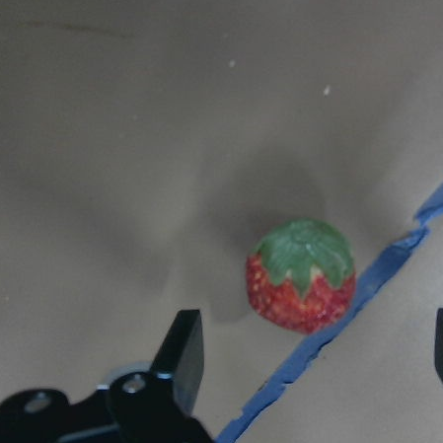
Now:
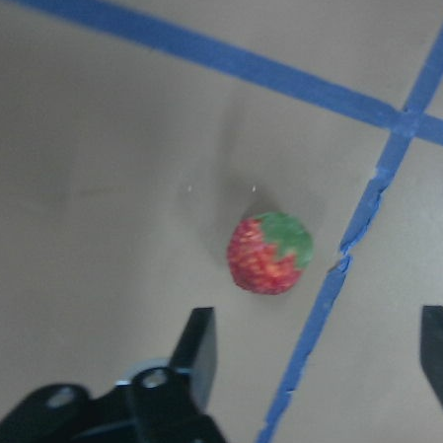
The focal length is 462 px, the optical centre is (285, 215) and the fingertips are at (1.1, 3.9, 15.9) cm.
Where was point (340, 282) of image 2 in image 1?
[400, 262]
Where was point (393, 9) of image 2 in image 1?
out of view
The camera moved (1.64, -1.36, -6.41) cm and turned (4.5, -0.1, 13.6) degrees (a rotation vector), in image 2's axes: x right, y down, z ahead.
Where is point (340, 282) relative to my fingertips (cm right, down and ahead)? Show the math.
Same point in image 1: (400, 262)
Lens distortion: small
Without the rotation = (400, 262) rotated by (-4.5, 0.1, -13.6) degrees = (414, 270)
Parallax in x = 414 - 340 = 74 px
Pixels from centre = 414 - 285 = 129 px
Depth = (focal length × move right - pixels from centre × move ahead) / parallax = (462 × 1.64 - 129 × (-6.41)) / 74 = (757.68 - (-826.89)) / 74 = 1584.57 / 74 = 21.4 cm
Right of the camera = (x - centre x) × depth / focal length = (340 - 285) × 21.4 / 462 = 2.5 cm
Down from the camera = (y - centre y) × depth / focal length = (282 - 215) × 21.4 / 462 = 3.1 cm
Offset = (right, down, depth) - fingertips = (2.5, 3.1, 21.4) - (1.1, 3.9, 15.9) = (1.4, -0.8, 5.5) cm
Would the fingertips close on that exact spot? no
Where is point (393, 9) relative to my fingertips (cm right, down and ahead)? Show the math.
Same point in image 1: out of view, so can't triangulate
Estimated depth ≈ 16.3 cm
Right of the camera = (x - centre x) × depth / focal length = (393 - 285) × 16.3 / 462 = 3.8 cm
Down from the camera = (y - centre y) × depth / focal length = (9 - 215) × 16.3 / 462 = -7.3 cm
Offset = (right, down, depth) - fingertips = (3.8, -7.3, 16.3) - (1.1, 3.9, 15.9) = (2.7, -11.2, 0.4) cm
Would the fingertips close on that exact spot? no
